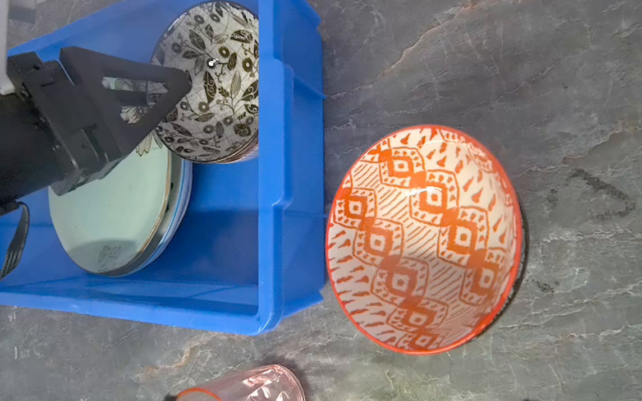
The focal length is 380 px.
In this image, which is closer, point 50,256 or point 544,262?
point 544,262

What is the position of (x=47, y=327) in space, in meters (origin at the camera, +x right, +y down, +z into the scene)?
(-0.366, 0.161, 0.534)

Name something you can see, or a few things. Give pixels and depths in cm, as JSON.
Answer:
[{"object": "pale green flower plate", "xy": [112, 210], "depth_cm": 41.7}, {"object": "orange patterned bowl", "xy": [422, 234], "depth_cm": 25.1}, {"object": "black-and-cream leaf-patterned bowl", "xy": [210, 82], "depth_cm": 35.0}]

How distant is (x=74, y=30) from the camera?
0.364m

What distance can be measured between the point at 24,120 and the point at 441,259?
0.869 ft

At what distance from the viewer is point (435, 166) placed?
0.772 feet

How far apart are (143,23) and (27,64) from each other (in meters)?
0.132

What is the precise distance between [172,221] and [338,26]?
227 mm

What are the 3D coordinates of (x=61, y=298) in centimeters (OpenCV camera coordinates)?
(-22.4, 8.0, 34.5)

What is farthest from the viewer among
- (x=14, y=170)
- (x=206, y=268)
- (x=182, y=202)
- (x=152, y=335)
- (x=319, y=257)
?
(x=152, y=335)

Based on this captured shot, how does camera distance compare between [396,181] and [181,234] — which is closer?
[396,181]

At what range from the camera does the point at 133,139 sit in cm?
25.7

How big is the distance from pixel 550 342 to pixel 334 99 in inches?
9.63

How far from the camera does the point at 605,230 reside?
23.4cm

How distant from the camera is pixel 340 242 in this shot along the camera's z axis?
245mm

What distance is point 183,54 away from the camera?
1.094 ft

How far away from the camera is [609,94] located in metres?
0.238

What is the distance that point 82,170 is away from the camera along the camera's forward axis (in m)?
0.243
